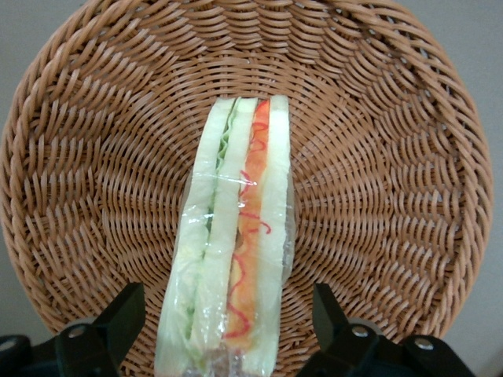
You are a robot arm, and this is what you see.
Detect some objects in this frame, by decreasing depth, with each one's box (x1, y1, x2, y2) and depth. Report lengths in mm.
- brown wicker basket: [0, 0, 492, 375]; 214 mm
- wrapped sandwich: [155, 96, 293, 377]; 122 mm

